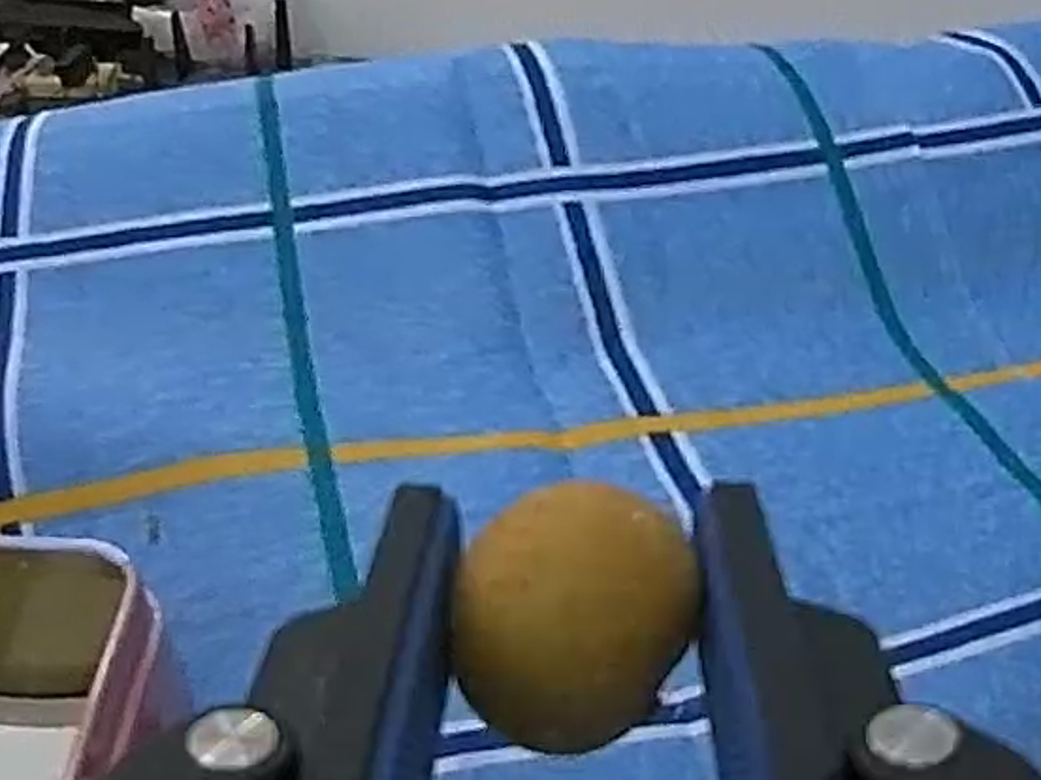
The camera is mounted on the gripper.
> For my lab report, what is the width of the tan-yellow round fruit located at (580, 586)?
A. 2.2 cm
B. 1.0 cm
A
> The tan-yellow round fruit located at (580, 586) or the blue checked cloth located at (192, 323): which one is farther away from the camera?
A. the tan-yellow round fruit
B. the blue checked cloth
B
